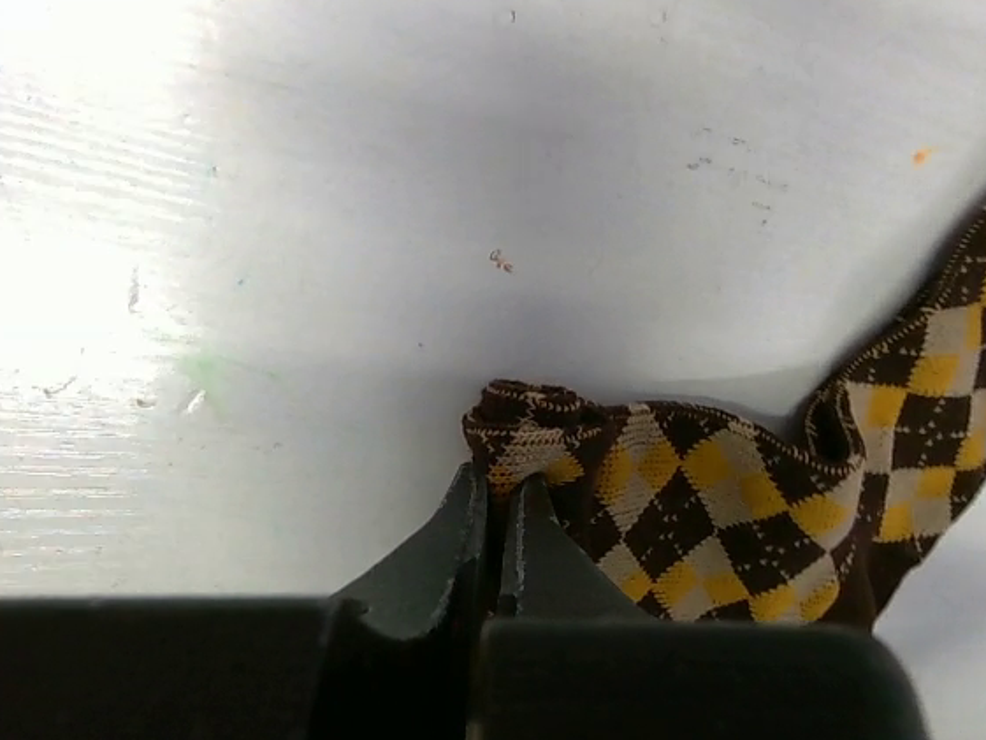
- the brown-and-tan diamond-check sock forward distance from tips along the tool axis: 12 mm
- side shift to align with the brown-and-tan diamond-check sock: 53 mm right
